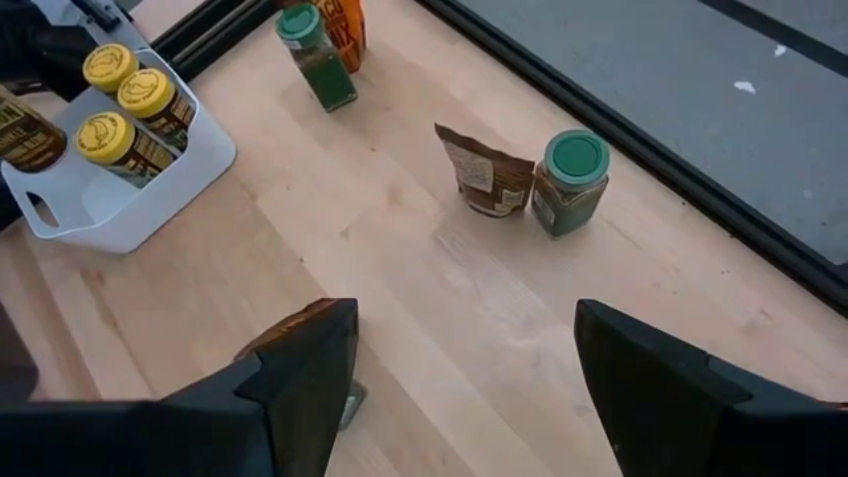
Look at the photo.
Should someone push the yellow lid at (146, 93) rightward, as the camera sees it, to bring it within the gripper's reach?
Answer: yes
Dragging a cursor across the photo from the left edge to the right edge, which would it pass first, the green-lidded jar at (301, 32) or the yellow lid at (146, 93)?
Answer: the yellow lid
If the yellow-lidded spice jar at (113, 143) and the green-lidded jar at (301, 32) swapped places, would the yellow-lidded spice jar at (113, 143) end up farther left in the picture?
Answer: no
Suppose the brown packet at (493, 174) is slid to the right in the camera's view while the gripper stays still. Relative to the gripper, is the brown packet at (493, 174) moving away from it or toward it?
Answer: away from it
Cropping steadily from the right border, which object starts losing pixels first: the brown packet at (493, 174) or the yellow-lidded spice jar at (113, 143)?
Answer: the brown packet
